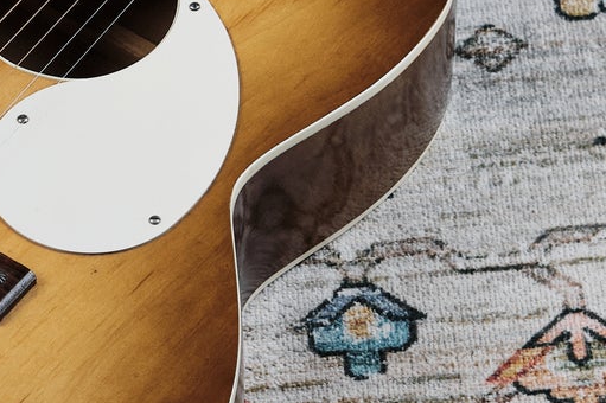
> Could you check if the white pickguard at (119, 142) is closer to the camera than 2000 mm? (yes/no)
Yes.
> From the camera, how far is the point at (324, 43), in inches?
It's roughly 51.2 in from the lens.
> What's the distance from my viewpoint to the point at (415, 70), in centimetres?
Its depth is about 131.2 cm.
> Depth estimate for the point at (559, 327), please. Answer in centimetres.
Maybe 139.1 cm.
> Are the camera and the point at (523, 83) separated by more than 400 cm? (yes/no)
No.
